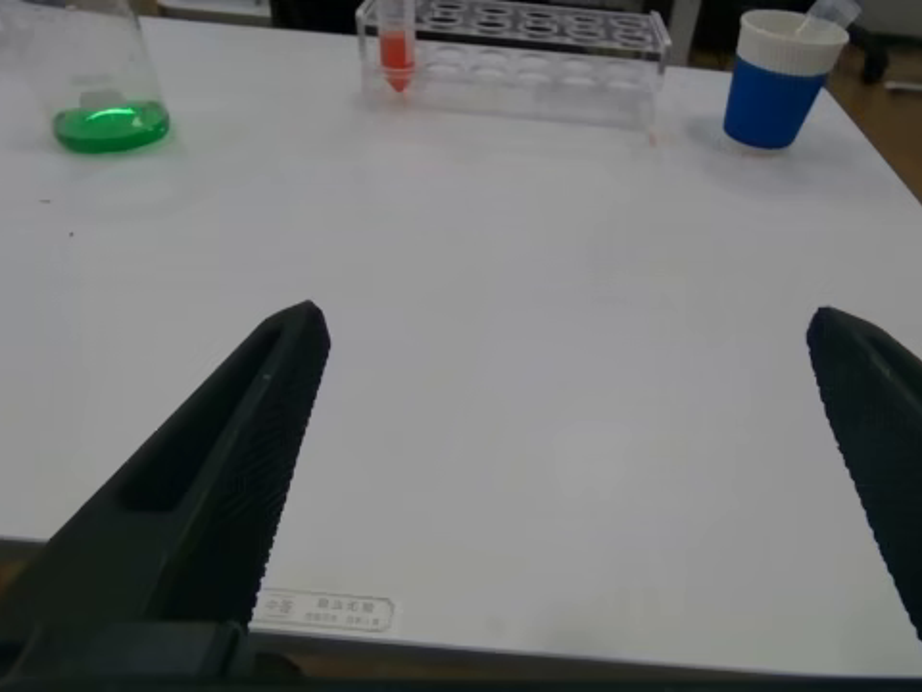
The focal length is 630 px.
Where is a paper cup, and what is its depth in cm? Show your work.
Location: (784, 56)
Edges: (734, 72), (821, 88)
Apparent span = √((821 - 734)² + (88 - 72)²) = 88 px
Actual span ≈ 6.5 cm
Distance from the camera = focal length × actual span / apparent span = 630 × 6.5 / 88 = 46.5 cm
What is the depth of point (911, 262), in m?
0.407
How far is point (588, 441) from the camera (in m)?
0.282
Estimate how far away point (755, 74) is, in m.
0.465
